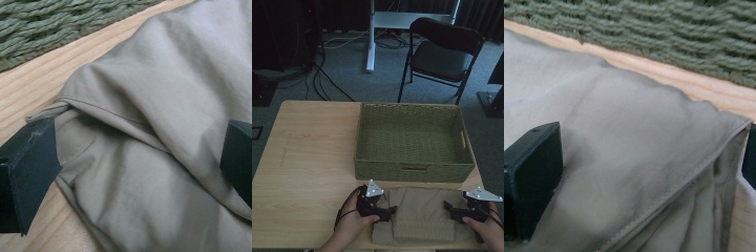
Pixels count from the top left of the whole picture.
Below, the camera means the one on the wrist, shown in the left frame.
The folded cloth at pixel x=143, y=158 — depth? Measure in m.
I'd estimate 0.091 m.
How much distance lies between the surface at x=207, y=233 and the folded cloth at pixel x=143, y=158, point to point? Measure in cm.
Roughly 3.5 cm in a straight line.
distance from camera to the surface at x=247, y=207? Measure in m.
About 0.086 m from the camera.
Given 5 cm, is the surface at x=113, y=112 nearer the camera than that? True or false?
false
